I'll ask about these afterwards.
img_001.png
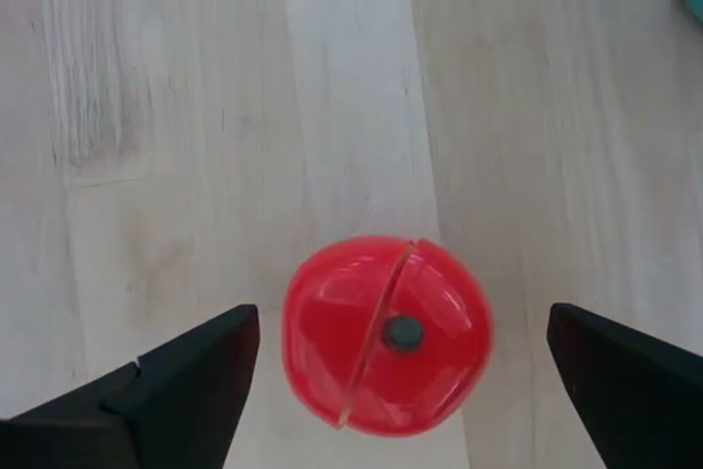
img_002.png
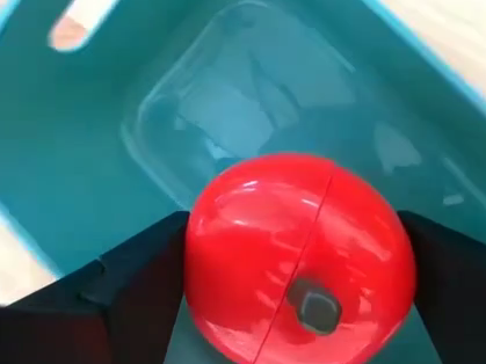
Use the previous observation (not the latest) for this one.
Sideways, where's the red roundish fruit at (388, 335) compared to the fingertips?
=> 0.5 cm to the left.
